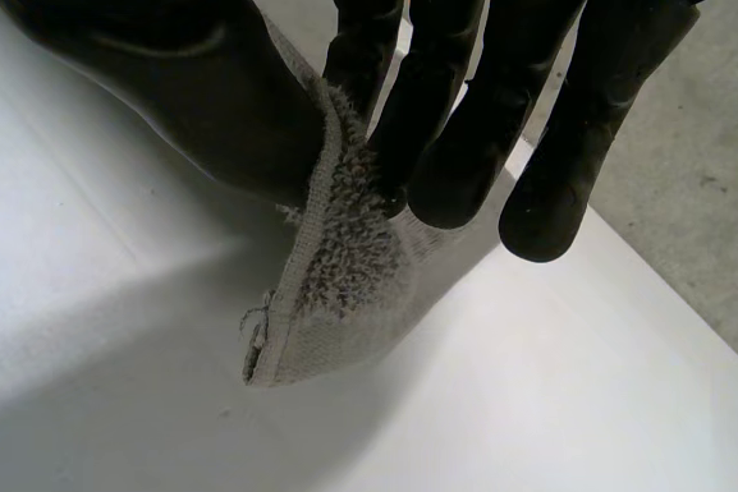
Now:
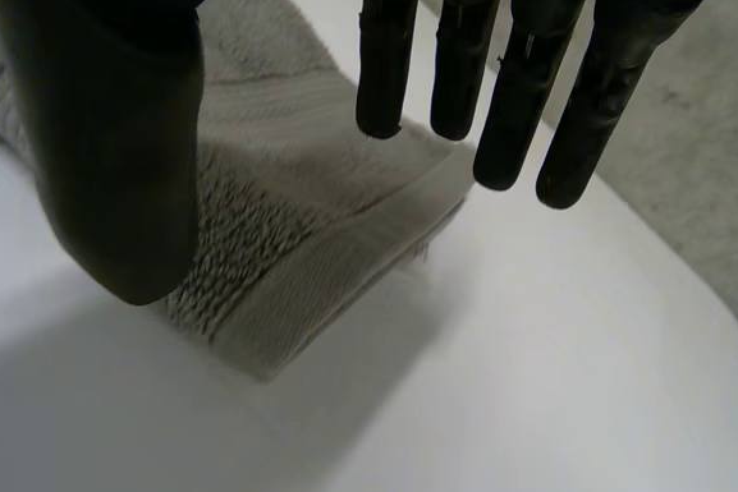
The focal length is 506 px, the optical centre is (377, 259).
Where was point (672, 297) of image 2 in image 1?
[716, 383]
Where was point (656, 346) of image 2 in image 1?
[708, 445]
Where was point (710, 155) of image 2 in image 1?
out of view
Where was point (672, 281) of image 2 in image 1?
[714, 365]
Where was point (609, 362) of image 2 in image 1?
[669, 470]
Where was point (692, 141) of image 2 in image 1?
[730, 223]
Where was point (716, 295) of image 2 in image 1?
out of view
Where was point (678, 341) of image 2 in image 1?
[727, 435]
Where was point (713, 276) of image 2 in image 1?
out of view
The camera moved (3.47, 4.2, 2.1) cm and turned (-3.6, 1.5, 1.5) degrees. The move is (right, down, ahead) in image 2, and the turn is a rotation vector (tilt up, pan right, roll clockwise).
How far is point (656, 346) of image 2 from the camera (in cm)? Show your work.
In image 1: (708, 445)
Lens distortion: small
With the camera's turn undone = (708, 445) rotated by (3.6, -1.5, -1.5) degrees = (687, 399)
Shift in y = 399 − 346 = 53 px
Pixels from centre = 399 − 259 = 140 px
Depth = (focal length × move down − pixels from centre × move ahead) ÷ shift = (506 × 4.2 − 140 × 2.1) ÷ 53 = (2125.2 − 294) ÷ 53 = 1831.2 ÷ 53 = 34.6 cm
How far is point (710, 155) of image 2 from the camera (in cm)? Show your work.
In image 1: out of view, so can't triangulate
Estimated depth ≈ 53.0 cm
